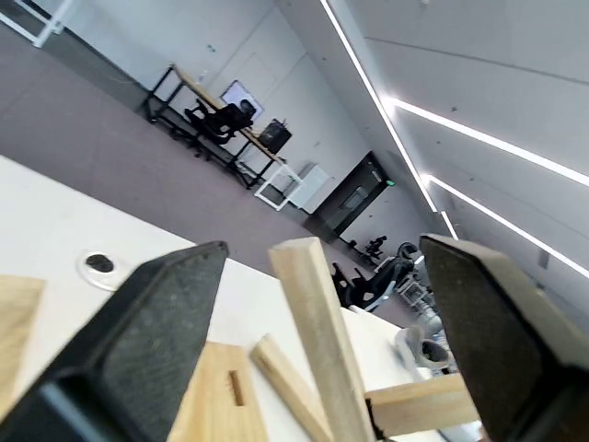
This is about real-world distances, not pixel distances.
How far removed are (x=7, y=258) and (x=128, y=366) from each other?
0.281 meters

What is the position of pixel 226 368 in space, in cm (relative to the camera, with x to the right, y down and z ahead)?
(-7.5, 13.4, 28.1)

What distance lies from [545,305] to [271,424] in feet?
1.093

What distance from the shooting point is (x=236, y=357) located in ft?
1.008

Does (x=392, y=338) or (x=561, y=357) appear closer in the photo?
(x=561, y=357)

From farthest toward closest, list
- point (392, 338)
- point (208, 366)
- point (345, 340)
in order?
point (392, 338), point (208, 366), point (345, 340)

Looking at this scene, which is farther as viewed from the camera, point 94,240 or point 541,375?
point 94,240

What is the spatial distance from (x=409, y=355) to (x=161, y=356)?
909mm

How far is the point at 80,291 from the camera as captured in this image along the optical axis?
26.1cm

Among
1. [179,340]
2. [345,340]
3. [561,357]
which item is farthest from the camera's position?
[345,340]

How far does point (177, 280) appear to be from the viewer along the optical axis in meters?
0.067

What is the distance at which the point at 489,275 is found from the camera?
6.2 cm

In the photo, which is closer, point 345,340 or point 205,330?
point 205,330

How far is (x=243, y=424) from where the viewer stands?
246mm

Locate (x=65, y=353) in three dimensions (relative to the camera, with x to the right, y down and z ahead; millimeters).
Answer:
(-38, 19, 45)

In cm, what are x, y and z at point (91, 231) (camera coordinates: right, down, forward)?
(-24.1, -0.5, 32.1)

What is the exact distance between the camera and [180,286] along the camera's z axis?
0.224 feet

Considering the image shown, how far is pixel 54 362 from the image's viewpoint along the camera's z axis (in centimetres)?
4.4

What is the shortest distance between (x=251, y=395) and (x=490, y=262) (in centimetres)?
28.0

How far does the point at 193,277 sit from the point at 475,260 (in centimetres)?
7.1

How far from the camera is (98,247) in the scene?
31.3cm

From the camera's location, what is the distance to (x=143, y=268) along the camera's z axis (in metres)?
0.064

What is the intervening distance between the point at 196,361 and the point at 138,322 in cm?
3.2
